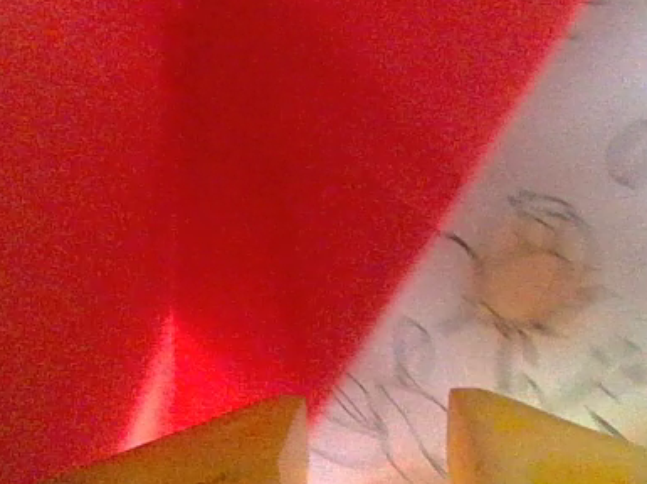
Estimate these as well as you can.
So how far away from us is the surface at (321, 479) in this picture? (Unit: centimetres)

12.2 cm.

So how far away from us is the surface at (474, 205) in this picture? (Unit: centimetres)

9.2 cm.

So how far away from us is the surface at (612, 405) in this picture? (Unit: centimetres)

8.7 cm.

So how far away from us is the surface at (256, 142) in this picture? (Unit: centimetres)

10.4 cm.

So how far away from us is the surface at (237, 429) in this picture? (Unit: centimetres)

8.2 cm.

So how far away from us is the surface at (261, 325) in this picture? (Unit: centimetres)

11.3 cm.

